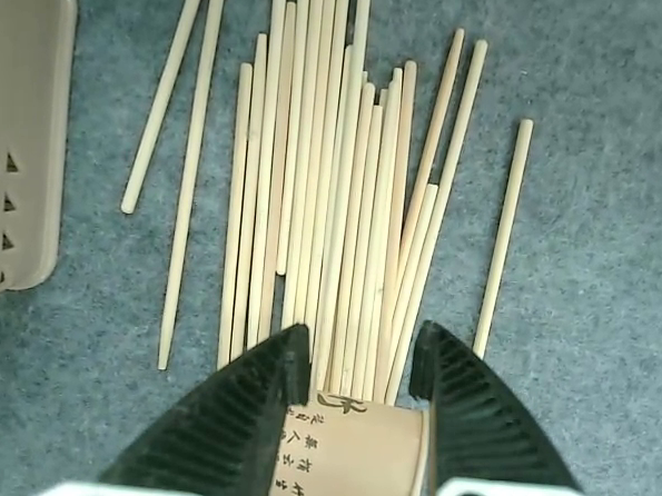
### Checking: how far is pixel (315, 72) from my camera right now?
A. 23.1 centimeters
B. 8.1 centimeters
C. 4.8 centimeters
D. 13.7 centimeters
A

### Distance of pixel (463, 291) from camera < 11 centimeters?
A. Yes
B. No
B

### Which sits in front relative to the camera, pixel (12, 1) or pixel (476, 204)?
A. pixel (476, 204)
B. pixel (12, 1)
B

### camera to pixel (256, 171) distance pls
A. 12.2 centimeters
B. 6.3 centimeters
C. 23.5 centimeters
C

### Find the depth of pixel (252, 111).
A. 49.1 centimeters
B. 23.3 centimeters
B

### What's the range from the camera to pixel (487, 247)?
A. 61.9 centimeters
B. 39.0 centimeters
C. 98.3 centimeters
D. 24.5 centimeters
D

